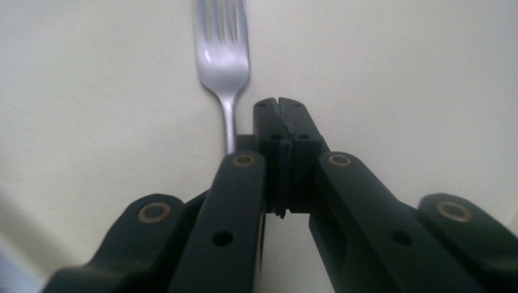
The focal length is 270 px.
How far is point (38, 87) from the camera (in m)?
0.112
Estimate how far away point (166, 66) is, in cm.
12.2
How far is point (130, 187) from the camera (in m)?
0.116
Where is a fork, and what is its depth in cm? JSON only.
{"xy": [224, 60], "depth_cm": 12.4}
